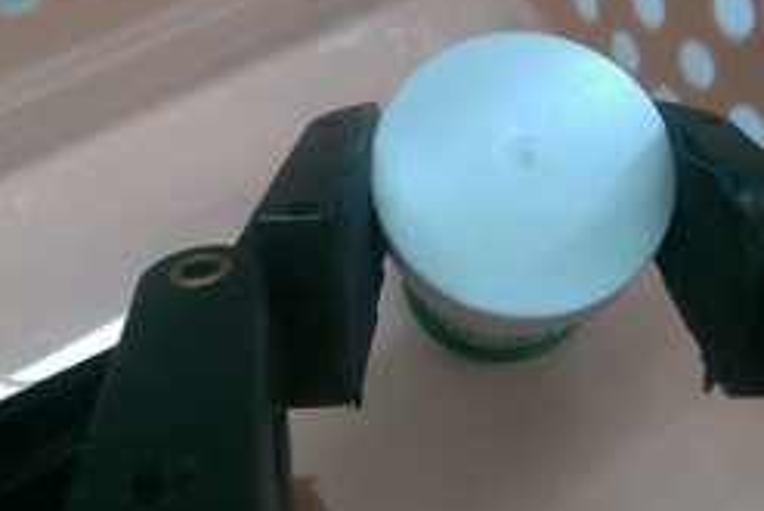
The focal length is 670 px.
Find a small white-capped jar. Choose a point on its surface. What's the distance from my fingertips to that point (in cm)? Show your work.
Where the fingertips would meet: pixel (509, 173), depth ≈ 10.8 cm
Small white-capped jar: pixel (524, 181), depth ≈ 8.0 cm
Ahead = object depth - fingertip depth = 8.0 - 10.8 = -2.8 cm
Right of the fingertips ≈ 0.1 cm
Down from the fingertips ≈ 0.2 cm
Straight-line distance = sqrt(ahead^2 + right^2 + down^2) = sqrt((-2.8)^2 + 0.1^2 + 0.2^2) = 2.8 cm
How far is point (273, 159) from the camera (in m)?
0.152
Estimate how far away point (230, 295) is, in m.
0.070
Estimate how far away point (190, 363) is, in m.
0.060
